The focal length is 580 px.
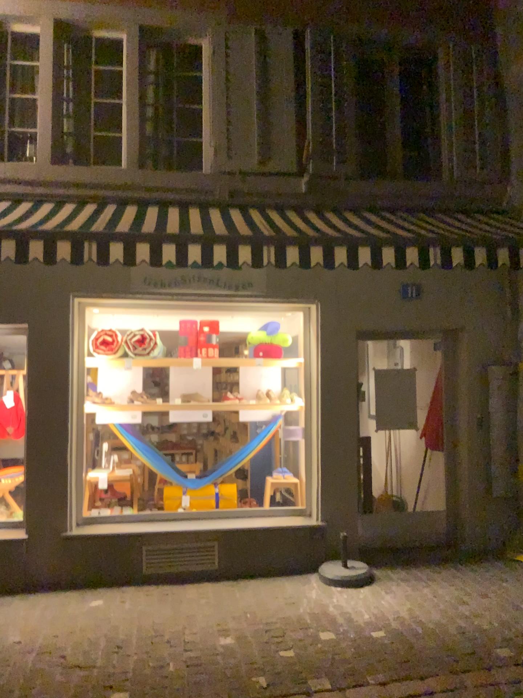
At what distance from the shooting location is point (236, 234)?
13.7 feet

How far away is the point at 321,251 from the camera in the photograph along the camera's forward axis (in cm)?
402

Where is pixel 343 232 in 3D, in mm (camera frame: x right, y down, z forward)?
(620, -820, 4375)

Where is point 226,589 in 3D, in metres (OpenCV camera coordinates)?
(-0.28, 2.02, 4.78)

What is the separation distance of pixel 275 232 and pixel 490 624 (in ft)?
10.2

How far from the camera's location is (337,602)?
172 inches

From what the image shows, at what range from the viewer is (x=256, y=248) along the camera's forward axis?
399cm

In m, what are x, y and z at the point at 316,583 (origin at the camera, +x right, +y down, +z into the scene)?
(0.46, 1.98, 4.78)

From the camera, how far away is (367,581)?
4730 millimetres

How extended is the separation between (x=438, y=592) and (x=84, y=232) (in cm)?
378

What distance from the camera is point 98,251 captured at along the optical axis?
12.4ft

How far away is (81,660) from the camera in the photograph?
3621 mm

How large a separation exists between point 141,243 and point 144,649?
2.63 meters

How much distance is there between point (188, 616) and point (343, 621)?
1.11m

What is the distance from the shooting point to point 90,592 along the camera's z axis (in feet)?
15.8

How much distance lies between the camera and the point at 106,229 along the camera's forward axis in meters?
4.10
